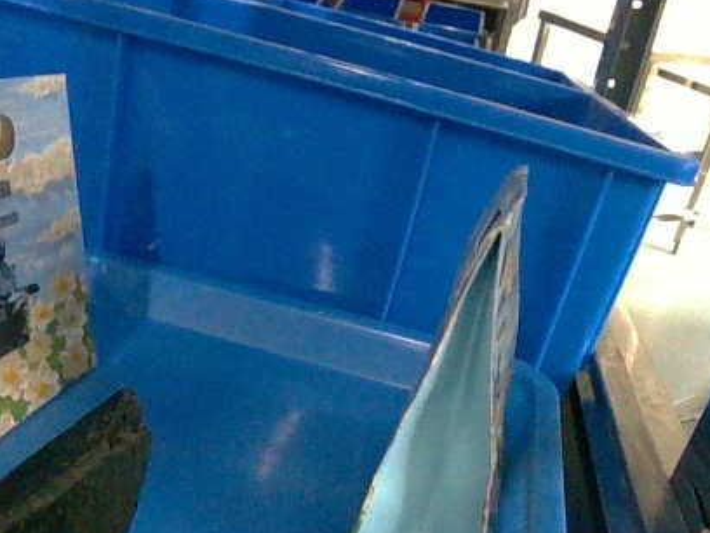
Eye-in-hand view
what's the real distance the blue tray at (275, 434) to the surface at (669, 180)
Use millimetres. 250 millimetres
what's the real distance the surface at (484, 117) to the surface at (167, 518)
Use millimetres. 251 millimetres
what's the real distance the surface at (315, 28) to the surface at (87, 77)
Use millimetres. 364 millimetres
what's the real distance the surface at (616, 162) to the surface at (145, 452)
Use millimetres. 328 millimetres
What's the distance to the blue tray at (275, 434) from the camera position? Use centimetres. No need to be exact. 36 centimetres
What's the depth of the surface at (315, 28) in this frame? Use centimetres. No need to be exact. 73 centimetres
